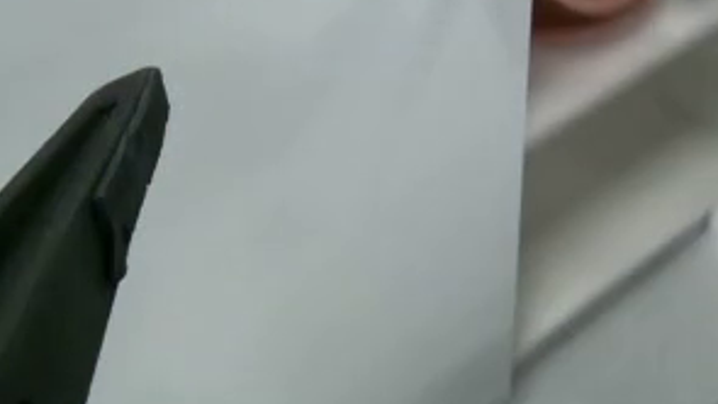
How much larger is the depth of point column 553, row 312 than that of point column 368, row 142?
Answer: 13.8 inches
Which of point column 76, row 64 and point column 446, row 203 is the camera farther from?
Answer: point column 446, row 203
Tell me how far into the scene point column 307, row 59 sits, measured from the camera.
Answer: 12.3 inches
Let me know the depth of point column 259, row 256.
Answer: 14.5 inches
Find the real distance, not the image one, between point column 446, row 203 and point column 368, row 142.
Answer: 3.5 inches
